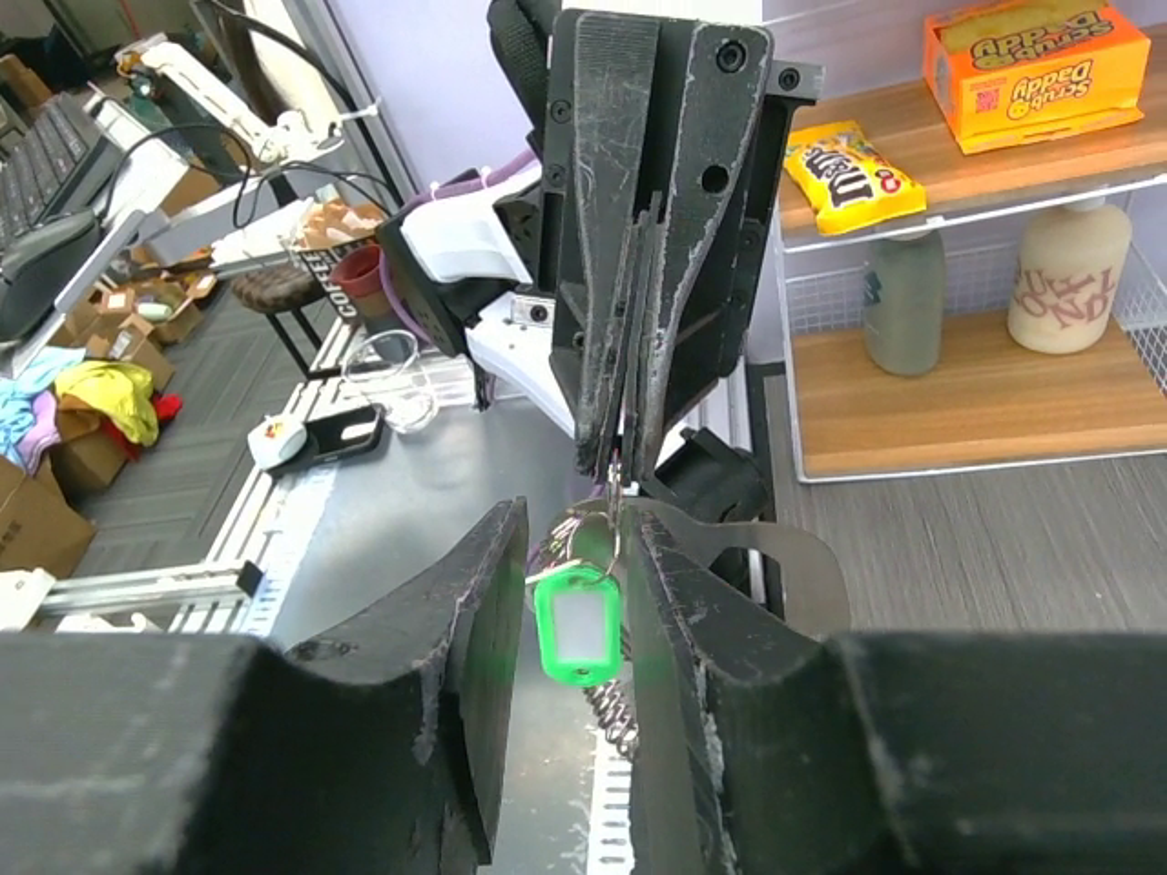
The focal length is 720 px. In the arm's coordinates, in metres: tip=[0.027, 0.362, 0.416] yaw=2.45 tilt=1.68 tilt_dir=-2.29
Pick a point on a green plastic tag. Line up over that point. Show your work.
Green plastic tag: pixel (577, 597)
Spot straight below the gripper: (590, 562)
Gap right in the image ≈ -0.005 m
Gap up in the image ≈ -0.004 m
Image right, in the arm's axes = (cos(yaw), sin(yaw)) = (cos(2.45), sin(2.45)) = (-0.770, 0.638)
Image up, in the arm's axes = (-sin(yaw), cos(yaw)) = (-0.638, -0.770)
Move = gap right × image right + gap up × image up = -0.005 × (-0.770, 0.638) + (-0.004) × (-0.638, -0.770) = (0.006, 0.000) m
New position = tip + move = (0.027, 0.362) + (0.006, 0.000) = (0.033, 0.362) m
Distance to move = √(0.006² + 0.000²) = 0.006 m
Lined up already (within 0.02 m)? 0.006 < 0.02, so yes
